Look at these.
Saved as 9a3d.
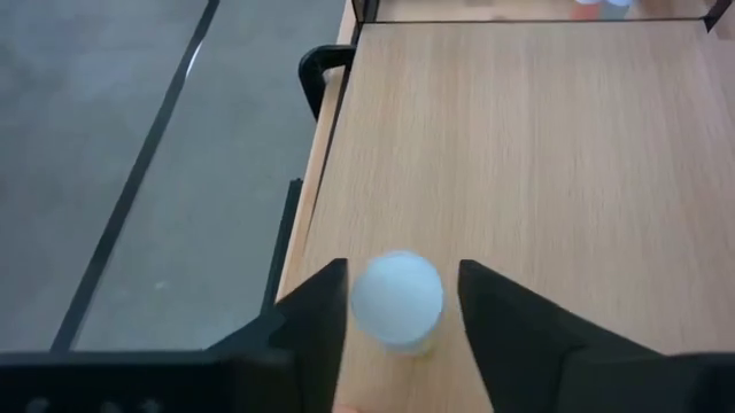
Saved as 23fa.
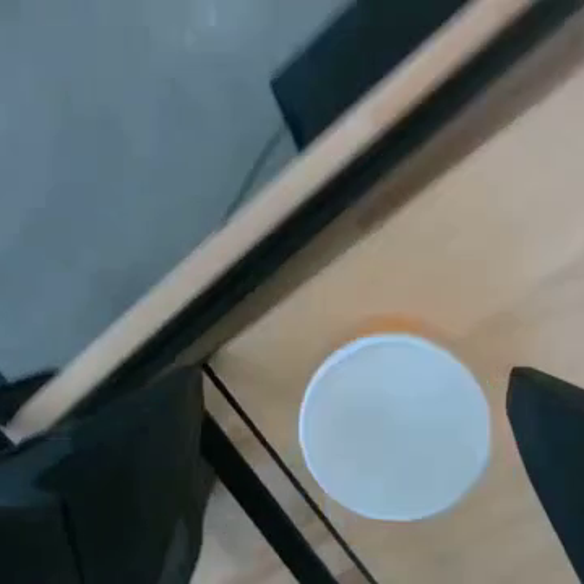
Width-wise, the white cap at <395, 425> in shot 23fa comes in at 4.7 centimeters.
